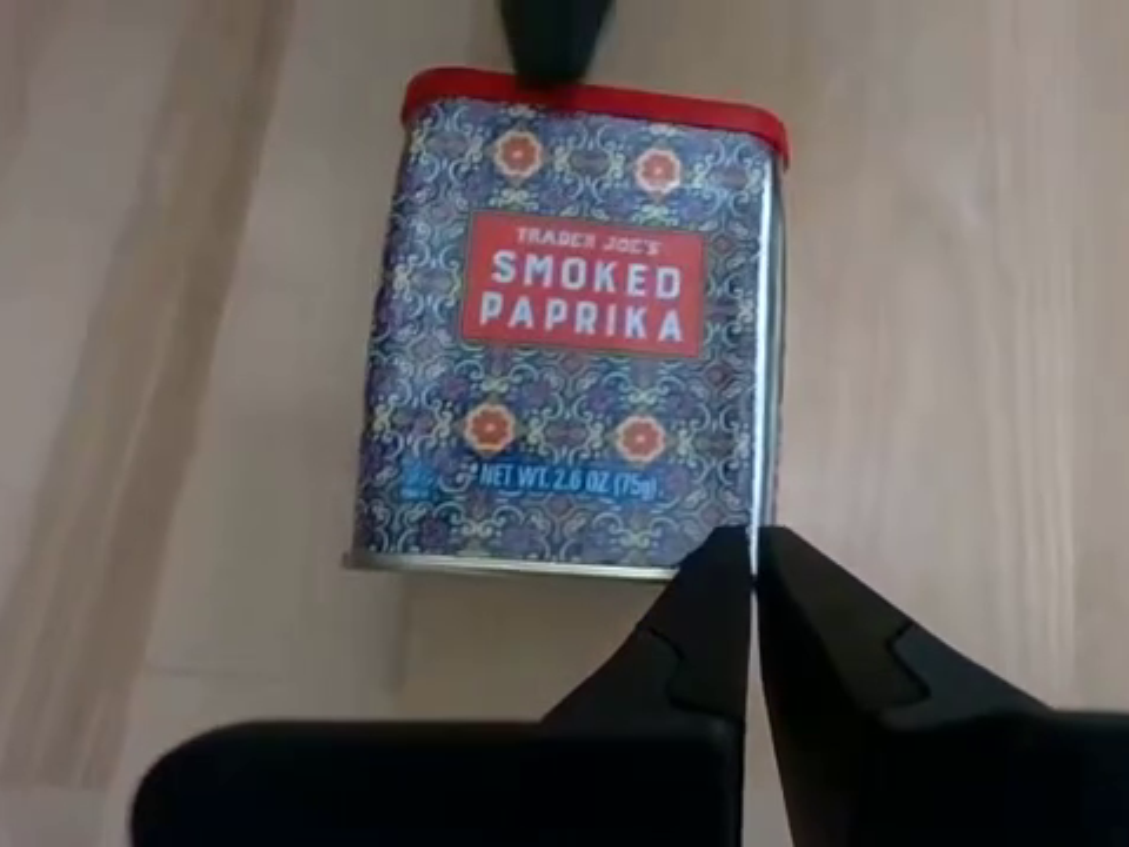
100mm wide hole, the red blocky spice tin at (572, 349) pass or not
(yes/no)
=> Yes
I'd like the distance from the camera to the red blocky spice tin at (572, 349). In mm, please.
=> 108
